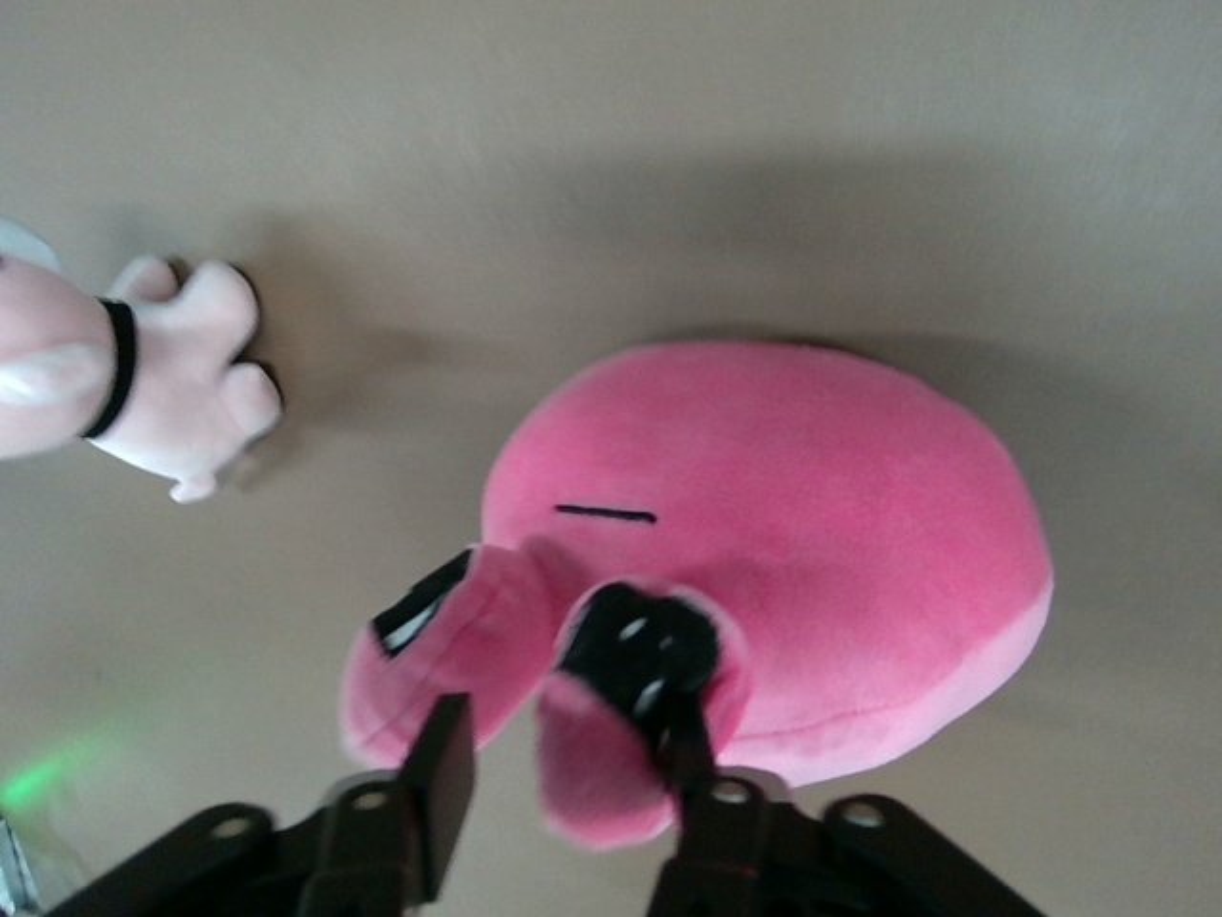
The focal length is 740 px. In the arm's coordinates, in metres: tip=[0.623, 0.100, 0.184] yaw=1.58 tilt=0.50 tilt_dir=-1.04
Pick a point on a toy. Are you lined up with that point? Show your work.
Toy: at (774, 530)
Spot straight below the gripper: (566, 730)
Offset right in the image ~ 0.026 m
Offset up in the image ~ 0.022 m
Image right, in the arm's axes = (cos(yaw), sin(yaw)) = (cos(1.58), sin(1.58)) = (-0.009, 1.000)
Image up, in the arm's axes = (-sin(yaw), cos(yaw)) = (-1.000, -0.009)
Move = offset right * image right + offset up * image up = 0.026 * (-0.009, 1.000) + 0.022 * (-1.000, -0.009) = (-0.022, 0.026) m
New position = tip + move = (0.623, 0.100) + (-0.022, 0.026) = (0.601, 0.126) m
Length of the move = sqrt((-0.022)**2 + 0.026**2) = 0.034 m
Lined up (within 0.02 m)? 0.034 >= 0.02, so no
